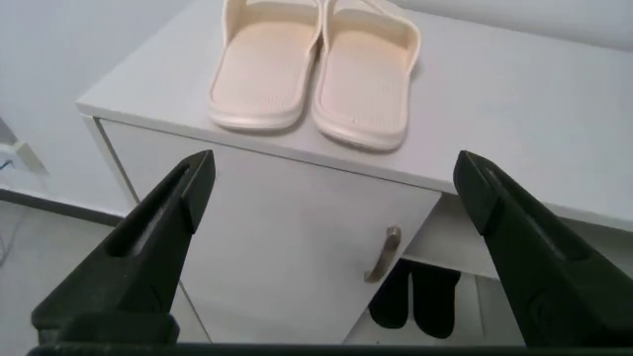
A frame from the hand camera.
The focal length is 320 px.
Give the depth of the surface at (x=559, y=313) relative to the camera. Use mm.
It's about 72 mm away.
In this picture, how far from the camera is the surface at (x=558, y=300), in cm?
Its depth is about 7.3 cm.
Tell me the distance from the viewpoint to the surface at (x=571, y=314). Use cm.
The camera is 6.9 cm from the surface at (x=571, y=314).
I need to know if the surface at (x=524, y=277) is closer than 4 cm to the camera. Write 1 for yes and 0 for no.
0
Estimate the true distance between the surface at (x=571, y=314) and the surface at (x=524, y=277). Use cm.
I'd say 1.6 cm.
